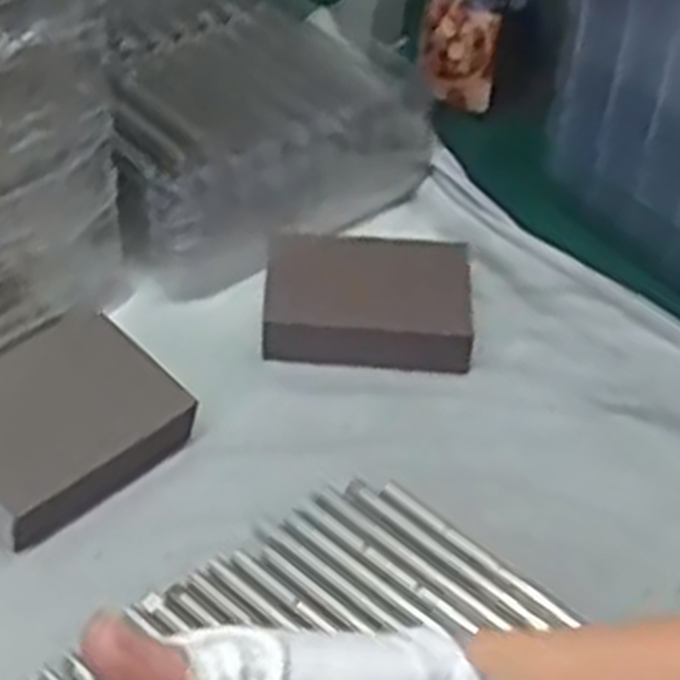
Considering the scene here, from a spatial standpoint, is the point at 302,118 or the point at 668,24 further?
the point at 302,118

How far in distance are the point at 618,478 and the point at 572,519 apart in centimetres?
3.3

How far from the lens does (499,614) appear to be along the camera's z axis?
491 mm

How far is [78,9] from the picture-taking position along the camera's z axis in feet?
1.746

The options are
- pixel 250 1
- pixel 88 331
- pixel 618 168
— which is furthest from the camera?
pixel 250 1

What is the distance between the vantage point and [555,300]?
61.7 cm

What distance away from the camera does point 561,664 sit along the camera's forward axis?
0.356 meters

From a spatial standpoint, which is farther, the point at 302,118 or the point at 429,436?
the point at 302,118

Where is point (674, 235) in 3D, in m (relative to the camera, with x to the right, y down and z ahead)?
(0.162, -0.050, 0.636)

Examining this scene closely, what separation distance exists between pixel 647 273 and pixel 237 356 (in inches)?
8.69

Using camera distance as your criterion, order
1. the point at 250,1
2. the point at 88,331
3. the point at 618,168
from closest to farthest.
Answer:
the point at 88,331
the point at 618,168
the point at 250,1

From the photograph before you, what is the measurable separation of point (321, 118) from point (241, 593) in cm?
26.9

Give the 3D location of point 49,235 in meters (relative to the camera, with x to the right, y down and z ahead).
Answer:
(-0.128, -0.045, 0.568)

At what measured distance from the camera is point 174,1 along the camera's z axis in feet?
2.366

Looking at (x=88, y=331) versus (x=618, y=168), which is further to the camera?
(x=618, y=168)

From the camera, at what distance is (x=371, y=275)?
61.0 centimetres

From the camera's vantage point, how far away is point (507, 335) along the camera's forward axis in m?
0.616

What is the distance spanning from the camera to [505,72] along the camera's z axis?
740 mm

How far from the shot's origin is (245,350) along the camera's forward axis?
592mm

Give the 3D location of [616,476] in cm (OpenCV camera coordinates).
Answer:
(11.8, 5.9, 55.3)

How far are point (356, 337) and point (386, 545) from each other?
113 millimetres

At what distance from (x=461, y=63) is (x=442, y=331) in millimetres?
211

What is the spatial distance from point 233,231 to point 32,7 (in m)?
0.152
